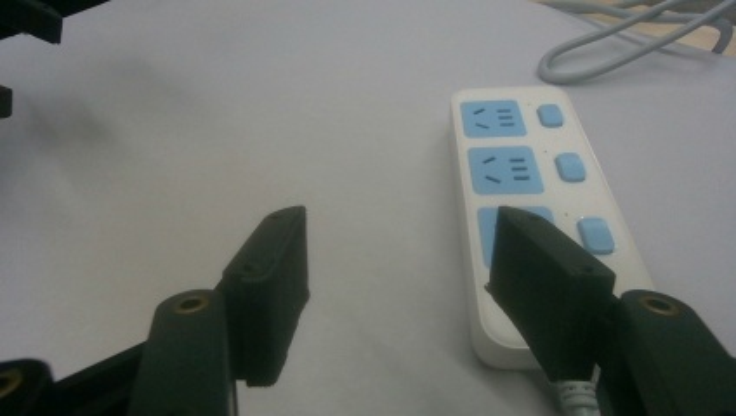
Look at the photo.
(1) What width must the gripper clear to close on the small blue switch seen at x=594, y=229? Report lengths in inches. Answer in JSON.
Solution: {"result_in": 0.5}
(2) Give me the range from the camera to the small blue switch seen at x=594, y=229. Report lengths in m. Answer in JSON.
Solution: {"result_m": 0.166}
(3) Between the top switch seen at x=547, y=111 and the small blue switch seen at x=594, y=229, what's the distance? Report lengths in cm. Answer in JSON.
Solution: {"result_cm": 8.4}
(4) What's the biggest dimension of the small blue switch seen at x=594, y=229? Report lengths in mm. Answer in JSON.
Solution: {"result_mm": 18}
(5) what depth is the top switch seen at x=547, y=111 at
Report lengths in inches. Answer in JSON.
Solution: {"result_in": 8.6}
